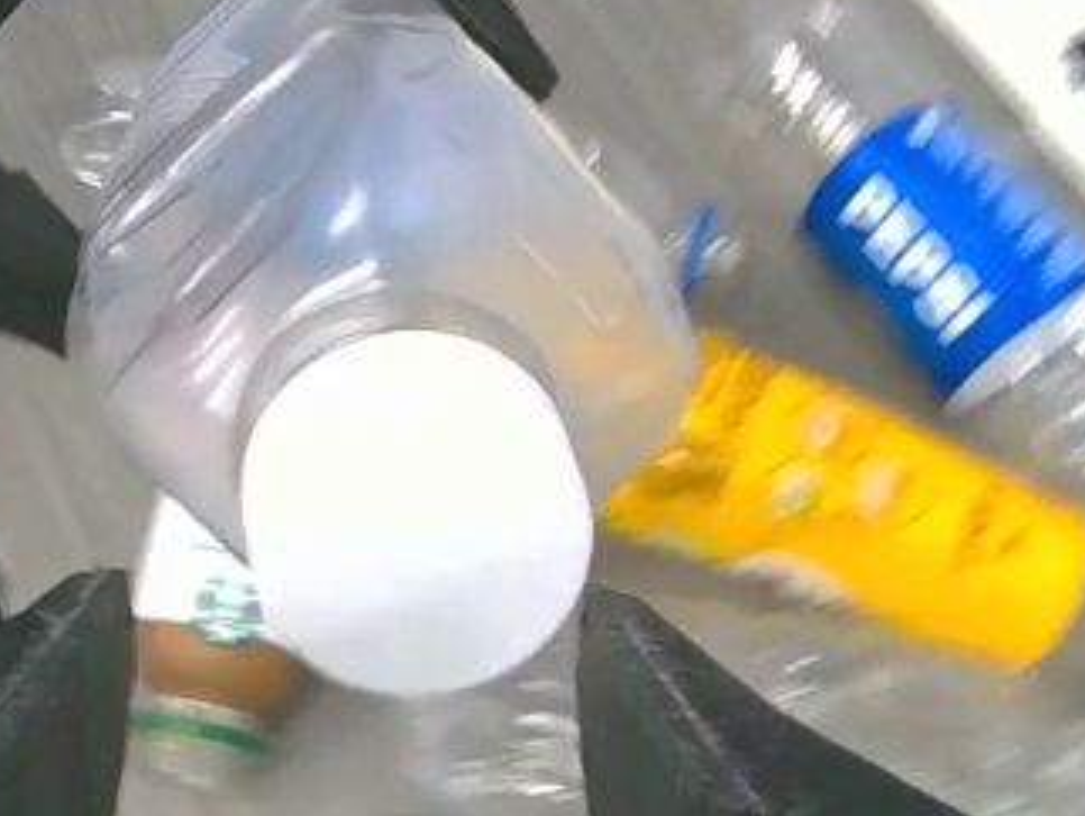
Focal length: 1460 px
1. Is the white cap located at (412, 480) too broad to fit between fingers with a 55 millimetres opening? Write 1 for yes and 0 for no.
0
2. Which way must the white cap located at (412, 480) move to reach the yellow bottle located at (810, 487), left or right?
right
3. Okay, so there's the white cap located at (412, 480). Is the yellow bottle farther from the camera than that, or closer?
farther
